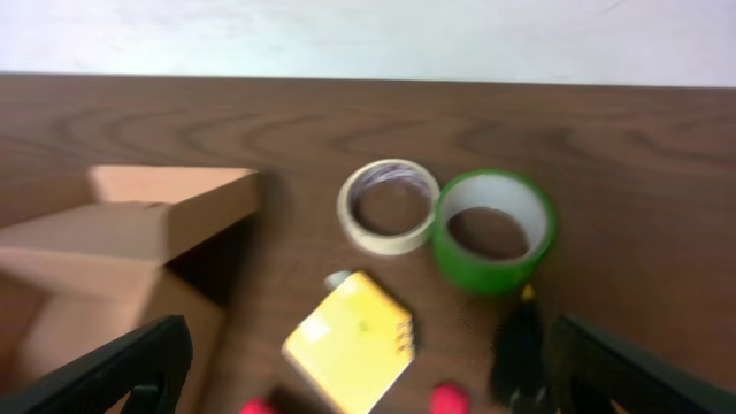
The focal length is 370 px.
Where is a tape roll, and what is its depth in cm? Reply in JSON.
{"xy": [386, 170], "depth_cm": 36.5}
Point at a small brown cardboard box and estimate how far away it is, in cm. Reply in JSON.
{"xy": [108, 219], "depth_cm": 33.7}
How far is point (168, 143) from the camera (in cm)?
45.4
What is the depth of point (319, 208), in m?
0.372
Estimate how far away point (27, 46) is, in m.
0.538
